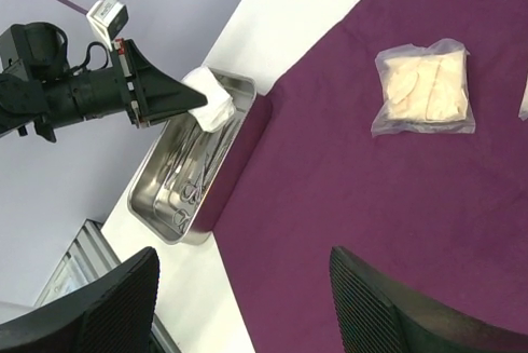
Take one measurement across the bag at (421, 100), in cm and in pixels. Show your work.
Real size ≈ 8.7 cm
Edges: (420, 47), (423, 131)
Size in pixels = √((423 − 420)² + (131 − 47)²) = 84 px
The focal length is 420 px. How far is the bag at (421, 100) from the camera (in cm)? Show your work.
Depth = focal length × real size ÷ size in pixels = 420 × 8.7 ÷ 84 = 43.5 cm
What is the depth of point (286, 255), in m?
0.47
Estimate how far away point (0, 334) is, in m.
0.08
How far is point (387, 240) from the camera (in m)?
0.41
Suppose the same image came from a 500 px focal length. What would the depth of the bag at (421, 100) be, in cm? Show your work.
Depth = focal length × real size ÷ size in pixels = 500 × 8.7 ÷ 84 = 51.8 cm
